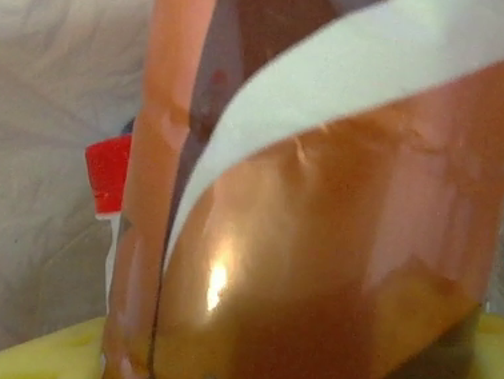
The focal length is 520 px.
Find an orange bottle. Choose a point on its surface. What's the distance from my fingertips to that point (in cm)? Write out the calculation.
Where the fingertips would meet: at (278, 335), depth: about 9.3 cm
Orange bottle: at (347, 31), depth: about 5.7 cm
Forward = object depth - fingertip depth = 5.7 - 9.3 = -3.6 cm
Right of the fingertips: about 0.7 cm
Down from the fingertips: about -4.8 cm
Straight-line distance = sqrt(forward^2 + right^2 + down^2) = sqrt((-3.6)^2 + 0.7^2 + (-4.8)^2) = 6.0 cm
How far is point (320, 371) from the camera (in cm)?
5.6
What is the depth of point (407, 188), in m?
0.057
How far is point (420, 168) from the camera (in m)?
0.057
